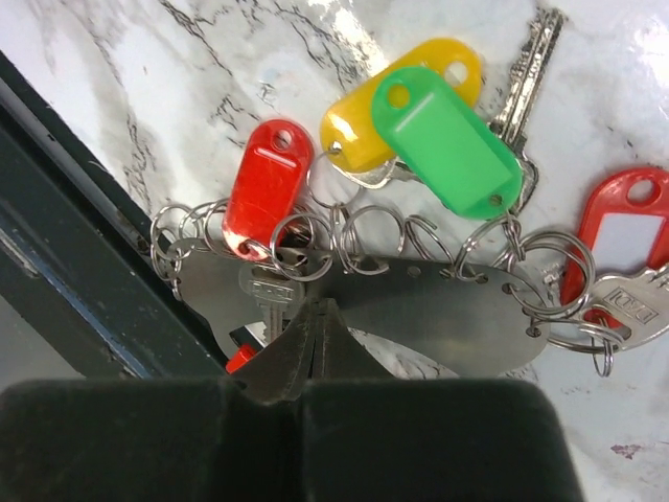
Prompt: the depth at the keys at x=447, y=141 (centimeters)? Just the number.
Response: 11.0

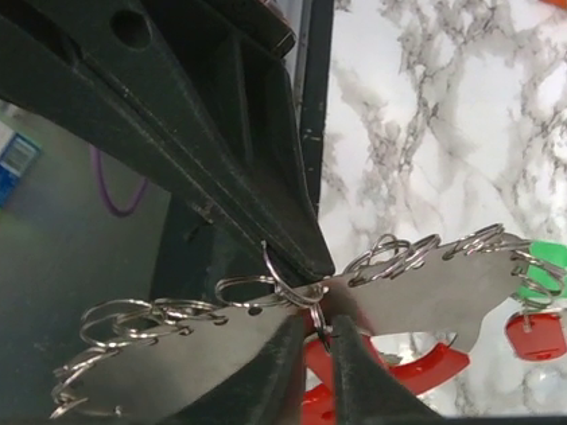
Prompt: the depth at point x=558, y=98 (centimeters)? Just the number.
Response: 38.8

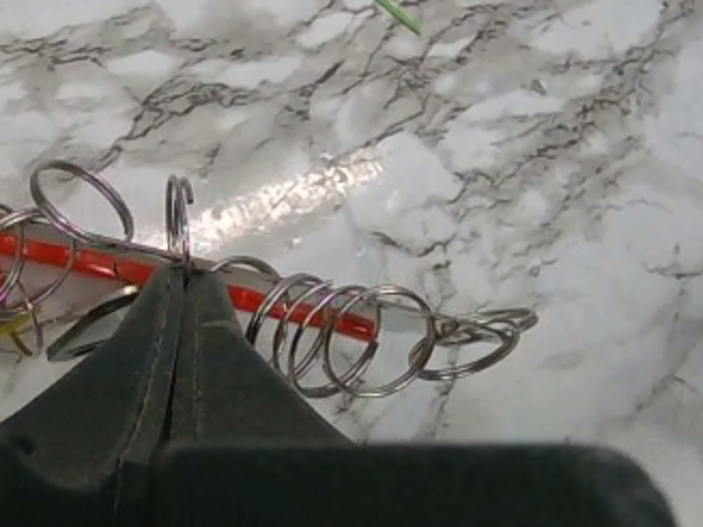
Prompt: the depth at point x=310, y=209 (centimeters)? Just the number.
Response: 27.0

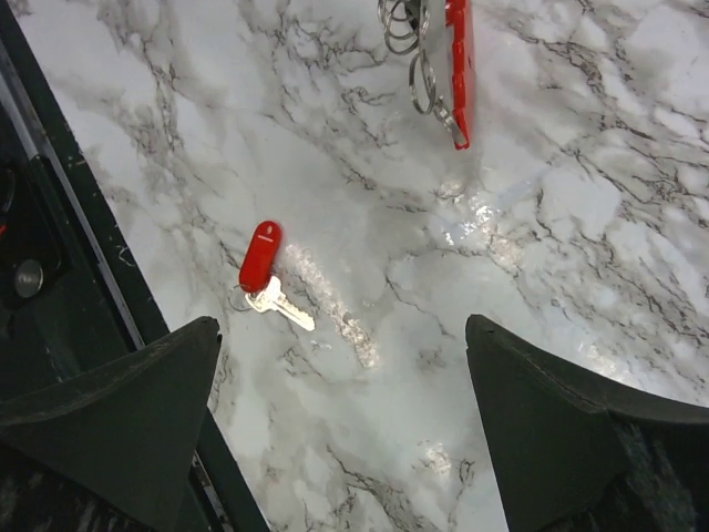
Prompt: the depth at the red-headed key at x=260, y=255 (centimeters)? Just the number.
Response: 28.2

